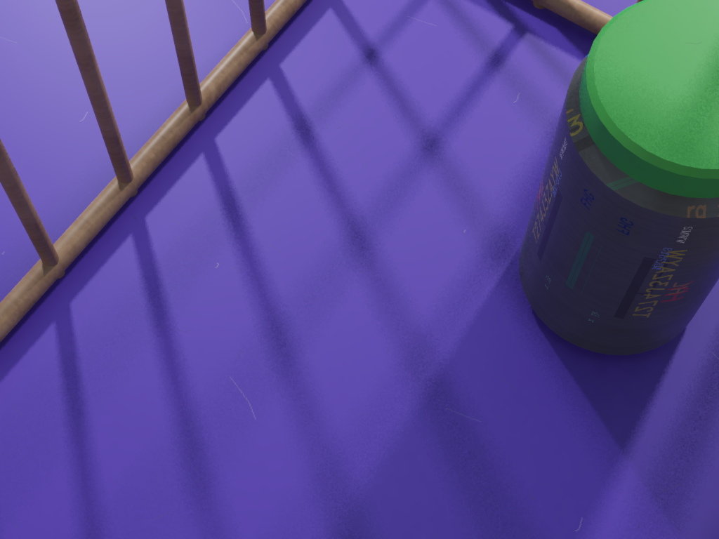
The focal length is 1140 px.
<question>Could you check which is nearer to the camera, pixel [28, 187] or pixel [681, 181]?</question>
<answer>Pixel [681, 181].</answer>
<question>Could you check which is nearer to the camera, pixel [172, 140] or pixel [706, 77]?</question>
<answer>Pixel [706, 77].</answer>
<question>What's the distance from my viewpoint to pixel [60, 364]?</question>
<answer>About 44.1 cm.</answer>
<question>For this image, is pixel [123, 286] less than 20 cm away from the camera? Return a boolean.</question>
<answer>False</answer>
